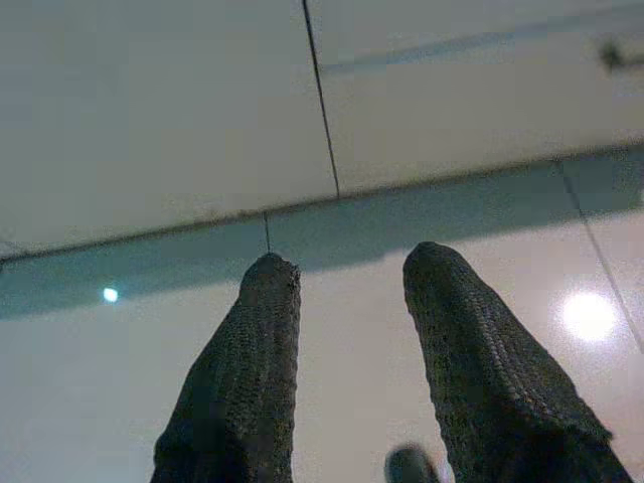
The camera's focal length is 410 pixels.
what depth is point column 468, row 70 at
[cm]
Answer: approx. 48.9cm
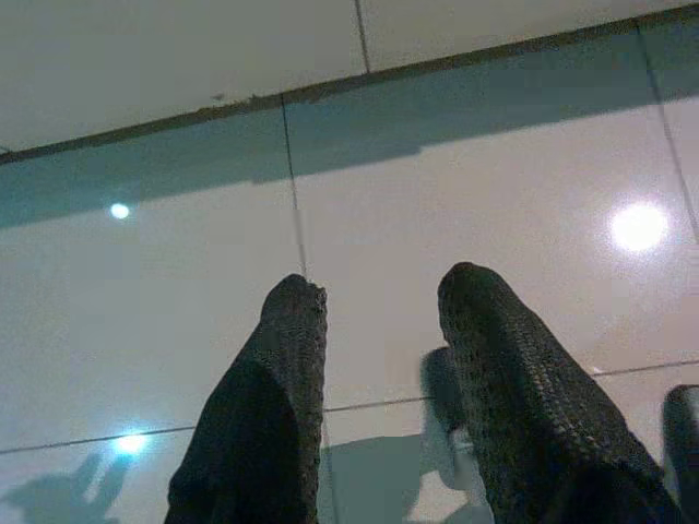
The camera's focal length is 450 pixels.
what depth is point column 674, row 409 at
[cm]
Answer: approx. 59.3cm
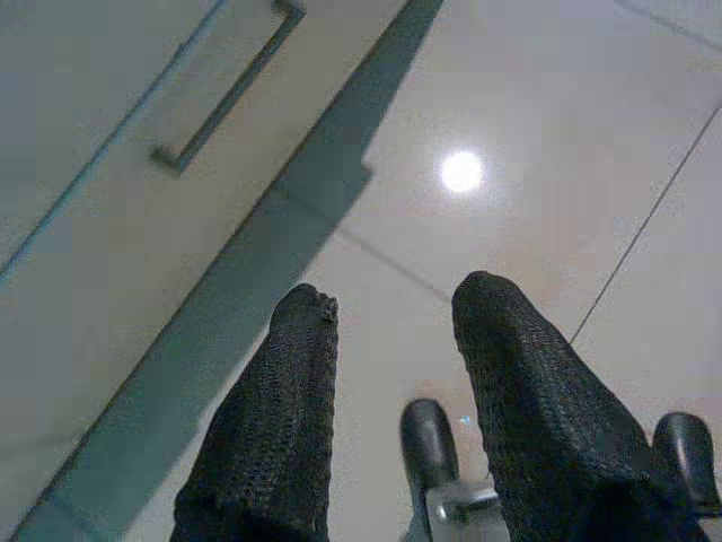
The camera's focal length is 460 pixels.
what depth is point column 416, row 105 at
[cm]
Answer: approx. 70.3cm
